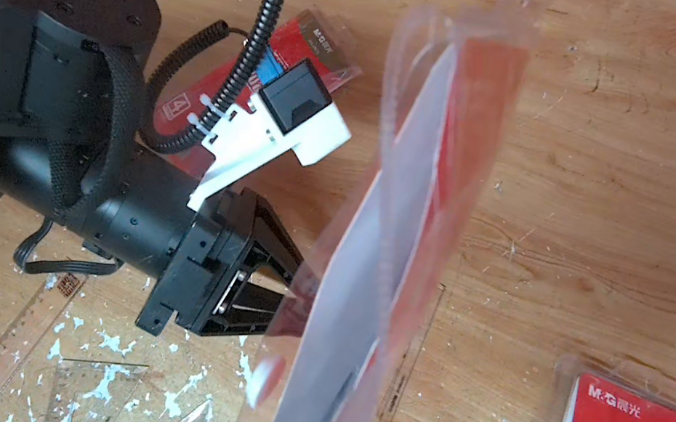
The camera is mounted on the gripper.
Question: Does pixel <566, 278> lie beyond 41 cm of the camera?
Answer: No

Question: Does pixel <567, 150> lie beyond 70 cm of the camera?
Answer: No

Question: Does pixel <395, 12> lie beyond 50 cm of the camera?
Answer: No

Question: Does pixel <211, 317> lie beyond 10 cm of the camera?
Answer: Yes

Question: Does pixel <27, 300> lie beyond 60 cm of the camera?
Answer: No

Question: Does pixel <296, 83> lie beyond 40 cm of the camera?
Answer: No

